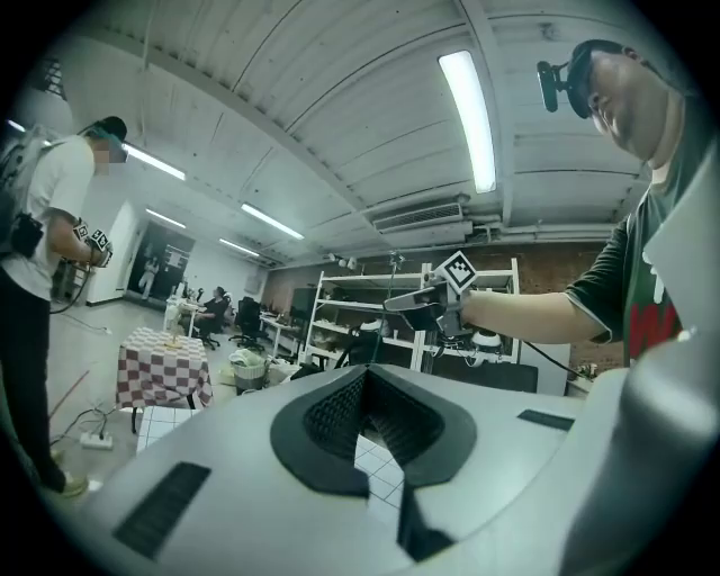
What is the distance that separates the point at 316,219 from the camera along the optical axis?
310.6cm

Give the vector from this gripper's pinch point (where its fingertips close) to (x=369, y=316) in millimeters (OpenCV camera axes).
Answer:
(82, 523, 2962)

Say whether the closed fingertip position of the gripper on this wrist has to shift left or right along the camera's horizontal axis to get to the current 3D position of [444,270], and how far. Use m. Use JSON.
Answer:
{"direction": "right", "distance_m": 0.142}

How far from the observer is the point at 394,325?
2616 mm

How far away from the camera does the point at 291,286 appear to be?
4778 millimetres

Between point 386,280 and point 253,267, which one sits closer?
point 386,280

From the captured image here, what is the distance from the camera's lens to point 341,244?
3.94m

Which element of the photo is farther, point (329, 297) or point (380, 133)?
point (329, 297)

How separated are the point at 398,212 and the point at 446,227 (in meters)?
0.78

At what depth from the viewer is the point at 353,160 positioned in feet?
5.64

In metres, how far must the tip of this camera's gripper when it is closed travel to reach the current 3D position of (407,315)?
0.26

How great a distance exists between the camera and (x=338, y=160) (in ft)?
5.72

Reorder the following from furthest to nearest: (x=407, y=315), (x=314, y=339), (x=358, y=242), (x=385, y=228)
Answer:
(x=358, y=242) → (x=314, y=339) → (x=385, y=228) → (x=407, y=315)

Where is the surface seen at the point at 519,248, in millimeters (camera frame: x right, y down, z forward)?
(2259, -546, 1952)

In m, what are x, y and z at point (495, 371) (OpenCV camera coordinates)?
(1.305, 0.866, 1.341)

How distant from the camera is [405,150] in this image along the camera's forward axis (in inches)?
58.10

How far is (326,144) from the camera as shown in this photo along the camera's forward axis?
1.54 m

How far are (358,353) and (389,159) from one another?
7.697 ft

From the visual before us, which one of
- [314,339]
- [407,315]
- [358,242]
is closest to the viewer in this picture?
[407,315]

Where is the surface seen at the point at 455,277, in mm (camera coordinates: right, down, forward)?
(169, -15, 295)

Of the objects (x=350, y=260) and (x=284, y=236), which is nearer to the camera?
(x=350, y=260)

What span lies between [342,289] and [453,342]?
2.10 meters

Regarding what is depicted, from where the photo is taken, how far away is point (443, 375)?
2.02 metres

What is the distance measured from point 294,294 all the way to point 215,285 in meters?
3.02

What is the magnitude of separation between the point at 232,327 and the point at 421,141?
6.70 metres

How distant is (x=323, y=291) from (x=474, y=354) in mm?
2733

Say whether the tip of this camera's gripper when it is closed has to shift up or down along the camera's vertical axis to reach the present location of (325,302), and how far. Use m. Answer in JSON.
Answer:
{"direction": "down", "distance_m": 0.244}
